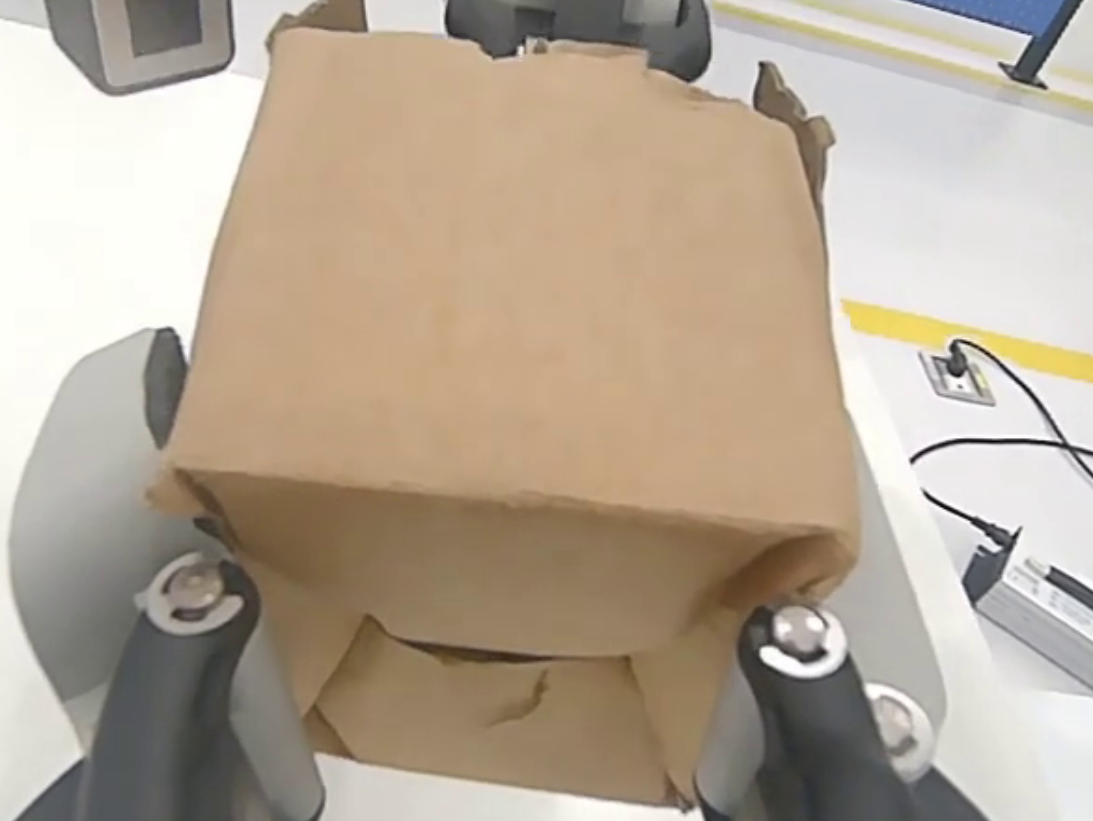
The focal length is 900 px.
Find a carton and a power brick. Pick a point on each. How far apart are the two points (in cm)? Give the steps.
Carton: at (513, 306), depth ≈ 10.2 cm
Power brick: at (1077, 620), depth ≈ 116.8 cm
Gap across the image ≈ 82.2 cm
Depth gap = 116.8 - 10.2 = 106.6 cm
Distance = √(gap across the image² + depth gap²) = √(82.2² + 106.6²) = 134.6 cm
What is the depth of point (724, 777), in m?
0.094
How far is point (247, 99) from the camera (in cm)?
55.3
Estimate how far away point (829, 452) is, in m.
0.095
